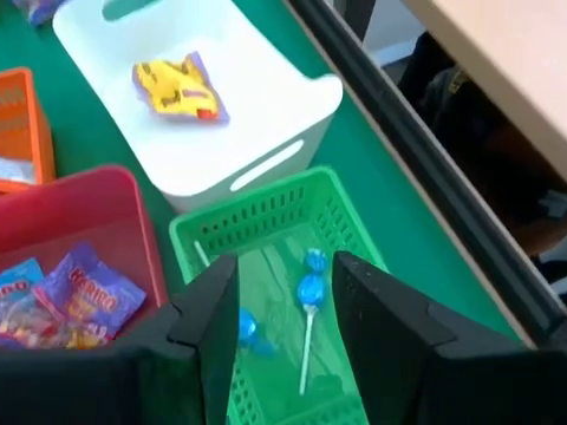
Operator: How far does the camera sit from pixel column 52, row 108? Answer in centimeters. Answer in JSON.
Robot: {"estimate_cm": 33.1}
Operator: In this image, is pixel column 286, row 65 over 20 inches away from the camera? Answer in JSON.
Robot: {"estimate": false}
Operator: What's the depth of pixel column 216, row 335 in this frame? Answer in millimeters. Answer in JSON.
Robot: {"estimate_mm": 73}
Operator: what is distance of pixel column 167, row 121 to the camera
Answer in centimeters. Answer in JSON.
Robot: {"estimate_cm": 32.6}
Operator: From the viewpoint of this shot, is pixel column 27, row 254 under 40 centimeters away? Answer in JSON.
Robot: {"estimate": true}
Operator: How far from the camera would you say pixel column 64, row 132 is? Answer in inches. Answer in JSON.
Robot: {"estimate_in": 12.6}
